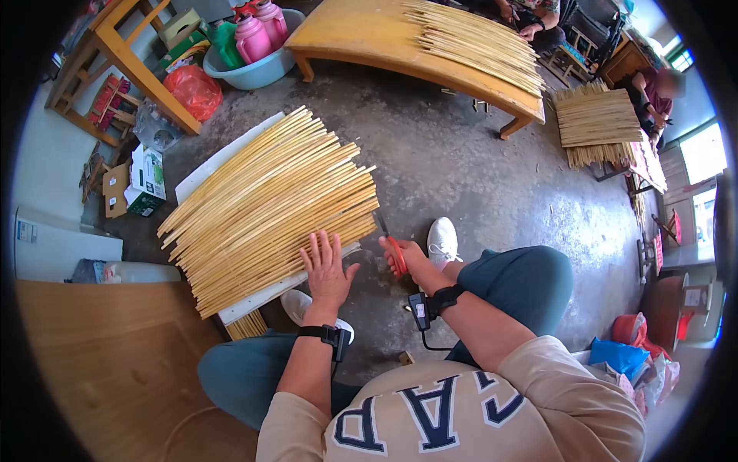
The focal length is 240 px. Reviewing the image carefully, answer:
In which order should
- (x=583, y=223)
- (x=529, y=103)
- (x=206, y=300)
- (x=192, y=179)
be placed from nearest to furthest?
1. (x=206, y=300)
2. (x=192, y=179)
3. (x=529, y=103)
4. (x=583, y=223)

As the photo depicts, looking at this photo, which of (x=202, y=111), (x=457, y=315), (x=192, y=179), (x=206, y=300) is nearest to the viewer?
(x=457, y=315)

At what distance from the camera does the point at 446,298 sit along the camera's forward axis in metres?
0.377

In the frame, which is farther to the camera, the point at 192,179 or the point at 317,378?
the point at 192,179

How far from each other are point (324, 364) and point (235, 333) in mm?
494

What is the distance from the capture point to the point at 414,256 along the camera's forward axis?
1.454 ft

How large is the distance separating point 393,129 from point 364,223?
477 mm

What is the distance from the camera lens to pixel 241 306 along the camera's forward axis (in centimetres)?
48.6

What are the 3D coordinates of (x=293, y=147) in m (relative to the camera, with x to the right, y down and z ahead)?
(-0.188, -0.197, 0.534)

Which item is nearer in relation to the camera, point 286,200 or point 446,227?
point 286,200

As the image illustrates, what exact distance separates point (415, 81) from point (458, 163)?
1.324 ft

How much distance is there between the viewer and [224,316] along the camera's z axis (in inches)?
18.81

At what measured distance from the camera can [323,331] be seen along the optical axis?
1.271 feet

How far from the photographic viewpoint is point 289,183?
523mm

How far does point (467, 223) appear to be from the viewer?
2.562 ft

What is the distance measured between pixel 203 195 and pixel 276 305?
1.321 ft

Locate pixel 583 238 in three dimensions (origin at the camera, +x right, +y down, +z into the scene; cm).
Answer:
(104.1, 5.1, 80.5)

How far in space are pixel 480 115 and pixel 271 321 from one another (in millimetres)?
1136

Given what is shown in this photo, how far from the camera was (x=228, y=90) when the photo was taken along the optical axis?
2.654 feet

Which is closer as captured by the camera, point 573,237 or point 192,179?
point 192,179

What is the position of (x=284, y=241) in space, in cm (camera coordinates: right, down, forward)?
(-19.1, 2.8, 50.1)

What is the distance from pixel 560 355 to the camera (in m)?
0.201

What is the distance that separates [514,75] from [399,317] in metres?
0.952
